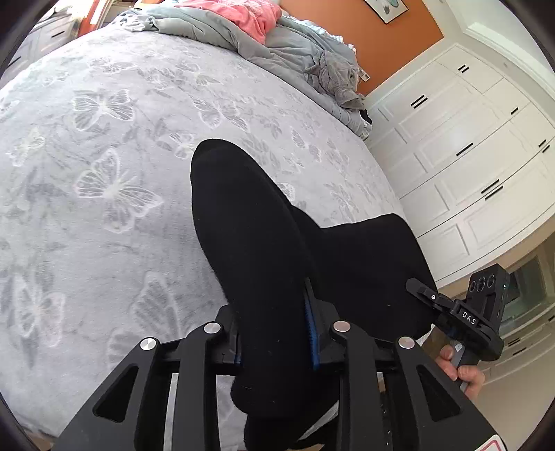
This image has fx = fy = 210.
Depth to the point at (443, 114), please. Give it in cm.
Roughly 137.0 cm.
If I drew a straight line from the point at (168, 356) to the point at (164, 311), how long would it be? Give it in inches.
Roughly 5.3 in.
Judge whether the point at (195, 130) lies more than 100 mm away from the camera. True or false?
True.
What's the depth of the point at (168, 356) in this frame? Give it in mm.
Roughly 64 mm.
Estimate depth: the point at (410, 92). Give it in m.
Roughly 1.660 m.
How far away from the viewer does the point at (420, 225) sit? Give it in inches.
Roughly 60.6 in.
